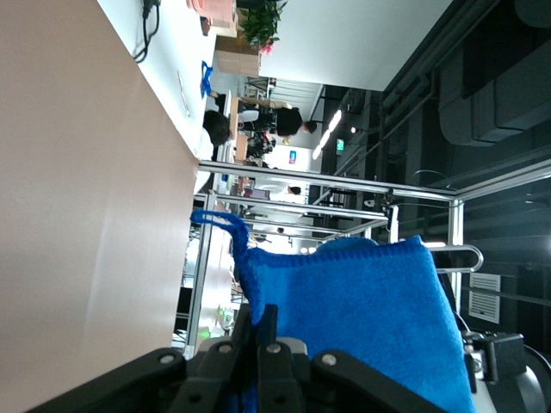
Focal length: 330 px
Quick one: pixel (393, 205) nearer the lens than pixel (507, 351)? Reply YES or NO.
NO
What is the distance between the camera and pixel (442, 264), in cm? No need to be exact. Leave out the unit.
36
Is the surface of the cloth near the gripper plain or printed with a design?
Plain, with no printed design
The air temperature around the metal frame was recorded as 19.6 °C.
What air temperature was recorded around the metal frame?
19.6 °C
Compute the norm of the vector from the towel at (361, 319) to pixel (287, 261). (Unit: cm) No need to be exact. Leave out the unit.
5
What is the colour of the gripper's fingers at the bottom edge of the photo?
Black
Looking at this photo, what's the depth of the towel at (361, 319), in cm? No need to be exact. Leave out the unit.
18
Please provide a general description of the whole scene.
The photo shows an indoor workspace viewed sideways, with a blue cloth near a black gripper and a metal frame behind it. People, a potted plant and cardboard boxes are visible in the background. The ceiling is dark, with exposed ducts and bright strip lights.
